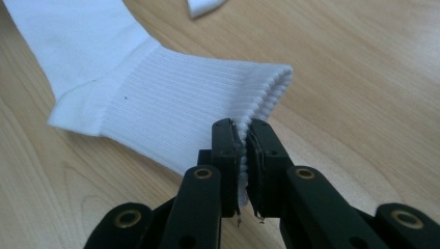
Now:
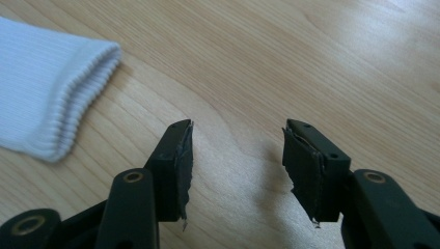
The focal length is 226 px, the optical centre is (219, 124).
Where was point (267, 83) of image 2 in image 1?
[435, 149]
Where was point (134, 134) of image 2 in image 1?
hidden
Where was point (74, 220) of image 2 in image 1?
on the gripper
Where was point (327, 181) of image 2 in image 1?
on the gripper
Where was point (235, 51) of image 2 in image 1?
[393, 110]
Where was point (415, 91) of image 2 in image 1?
out of view
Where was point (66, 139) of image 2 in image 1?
hidden
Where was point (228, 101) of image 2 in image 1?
[393, 165]
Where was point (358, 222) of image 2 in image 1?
on the gripper
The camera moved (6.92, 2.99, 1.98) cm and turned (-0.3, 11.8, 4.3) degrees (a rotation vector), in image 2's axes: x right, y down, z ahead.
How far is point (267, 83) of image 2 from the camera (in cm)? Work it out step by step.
Match in image 1: (435, 149)
Lens distortion: small
Corrected for the turn = (435, 149) rotated by (0.3, -11.8, -4.3) degrees = (361, 132)
Shift in x = 361 - 267 = 94 px
Pixels from centre = 361 - 219 = 142 px
Depth = (focal length * move right - pixels from centre * move ahead) / shift = (226 * 6.92 - 142 * 1.98) / 94 = (1563.92 - 281.16) / 94 = 1282.76 / 94 = 13.6 cm
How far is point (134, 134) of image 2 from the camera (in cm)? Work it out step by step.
Match in image 1: hidden, so can't triangulate
Estimated depth ~ 11.9 cm
